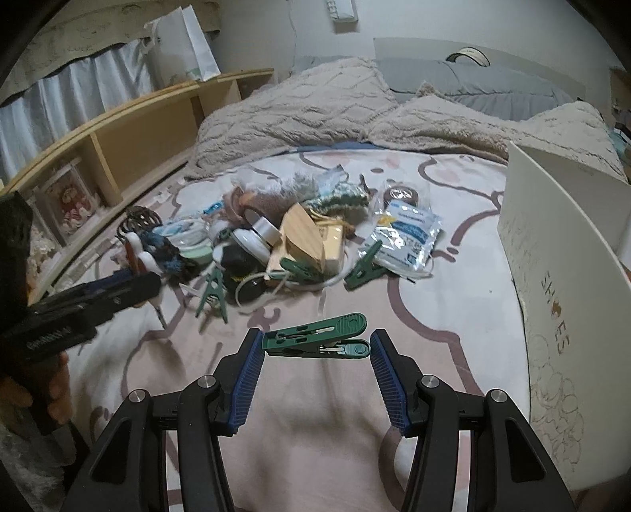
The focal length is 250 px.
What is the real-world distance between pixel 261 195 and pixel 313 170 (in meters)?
0.215

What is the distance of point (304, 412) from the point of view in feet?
0.461

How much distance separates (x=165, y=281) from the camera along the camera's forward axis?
0.277 m

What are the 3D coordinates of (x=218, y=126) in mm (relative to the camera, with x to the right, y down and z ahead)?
(-270, -366, 582)

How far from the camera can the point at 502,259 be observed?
0.690 ft

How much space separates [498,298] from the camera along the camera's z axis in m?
0.175

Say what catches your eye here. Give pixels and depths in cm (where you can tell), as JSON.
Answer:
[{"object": "green clothes peg", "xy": [316, 339], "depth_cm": 9.9}, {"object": "plastic packet", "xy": [407, 233], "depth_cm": 24.2}, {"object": "white shoe box", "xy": [563, 276]}, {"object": "scissors", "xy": [136, 252], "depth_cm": 15.3}]

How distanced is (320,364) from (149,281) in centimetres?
13.7

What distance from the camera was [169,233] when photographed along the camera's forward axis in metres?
0.328

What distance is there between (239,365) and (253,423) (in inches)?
3.67

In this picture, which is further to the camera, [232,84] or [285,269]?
[232,84]

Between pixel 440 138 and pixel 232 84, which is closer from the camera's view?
pixel 440 138

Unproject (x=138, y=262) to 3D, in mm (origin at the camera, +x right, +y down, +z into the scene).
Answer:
(-134, 3, 152)

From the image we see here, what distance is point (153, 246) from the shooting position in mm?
260

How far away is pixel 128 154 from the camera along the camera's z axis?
0.694 metres

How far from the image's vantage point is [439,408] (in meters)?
0.058

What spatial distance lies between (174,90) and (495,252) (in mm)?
983

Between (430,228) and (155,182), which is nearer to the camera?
(430,228)
